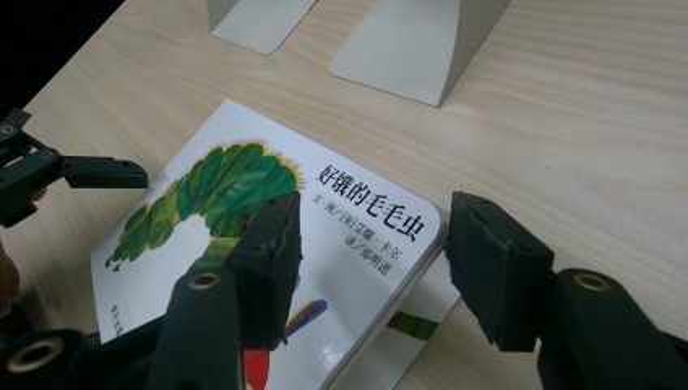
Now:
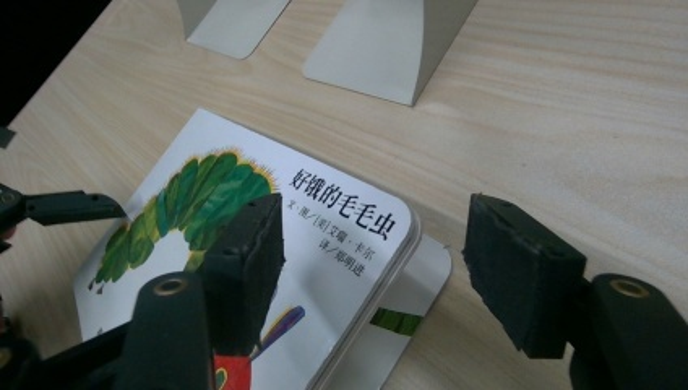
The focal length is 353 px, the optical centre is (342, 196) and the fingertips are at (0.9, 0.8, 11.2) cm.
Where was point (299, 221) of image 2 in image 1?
[325, 216]
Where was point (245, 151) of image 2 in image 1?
[272, 144]
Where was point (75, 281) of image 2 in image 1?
[92, 257]
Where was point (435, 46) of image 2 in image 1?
[464, 51]
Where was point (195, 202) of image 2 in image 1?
[218, 189]
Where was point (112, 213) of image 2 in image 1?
[139, 182]
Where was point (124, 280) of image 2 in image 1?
[141, 259]
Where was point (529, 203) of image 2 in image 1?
[553, 203]
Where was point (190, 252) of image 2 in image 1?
[211, 238]
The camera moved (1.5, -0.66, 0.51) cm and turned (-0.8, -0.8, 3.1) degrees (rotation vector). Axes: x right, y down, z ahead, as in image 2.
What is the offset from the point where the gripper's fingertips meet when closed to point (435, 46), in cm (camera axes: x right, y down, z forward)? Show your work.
Match in image 1: (464, 51)
Lens distortion: small
With the camera's turn undone = (464, 51) rotated by (0.8, 0.8, -3.1) degrees = (462, 38)
Disparity in x = 462 - 435 = 27 px
Pixels from centre = 462 - 342 = 120 px
Depth = (focal length * move right - pixels from centre * move ahead) / disparity = (353 * 1.5 - 120 * 0.51) / 27 = (529.5 - 61.2) / 27 = 468.3 / 27 = 17.3 cm
Right of the camera = (x - centre x) * depth / focal length = (435 - 342) * 17.3 / 353 = 4.6 cm
Down from the camera = (y - centre y) * depth / focal length = (46 - 196) * 17.3 / 353 = -7.4 cm
Offset = (right, down, depth) - fingertips = (4.6, -7.4, 17.3) - (0.9, 0.8, 11.2) = (3.7, -8.2, 6.1) cm
Would the fingertips close on that exact spot? no
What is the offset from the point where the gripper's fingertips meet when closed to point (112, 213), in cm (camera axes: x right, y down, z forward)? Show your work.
Match in image 1: (139, 182)
Lens distortion: small
With the camera's turn undone = (139, 182) rotated by (0.8, 0.8, -3.1) degrees = (145, 188)
Disparity in x = 145 - 112 = 33 px
Pixels from centre = 145 - 342 = -197 px
Depth = (focal length * move right - pixels from centre * move ahead) / disparity = (353 * 1.5 - (-197) * 0.51) / 33 = (529.5 - (-100.47)) / 33 = 629.97 / 33 = 19.1 cm
Right of the camera = (x - centre x) * depth / focal length = (112 - 342) * 19.1 / 353 = -12.4 cm
Down from the camera = (y - centre y) * depth / focal length = (213 - 196) * 19.1 / 353 = 0.9 cm
Offset = (right, down, depth) - fingertips = (-12.4, 0.9, 19.1) - (0.9, 0.8, 11.2) = (-13.3, 0.1, 7.9) cm
Would the fingertips close on that exact spot? no
